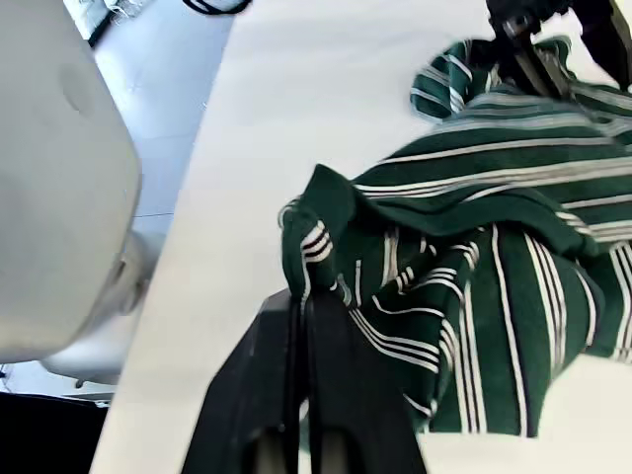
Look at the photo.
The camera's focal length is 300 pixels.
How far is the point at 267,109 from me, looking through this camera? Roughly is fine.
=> ~34 cm
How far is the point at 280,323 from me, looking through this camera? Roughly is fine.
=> ~7 cm
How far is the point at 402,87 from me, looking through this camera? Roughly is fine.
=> ~32 cm
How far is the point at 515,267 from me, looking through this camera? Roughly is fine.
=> ~17 cm
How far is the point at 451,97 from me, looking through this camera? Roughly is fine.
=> ~27 cm
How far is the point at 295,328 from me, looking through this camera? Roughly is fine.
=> ~7 cm
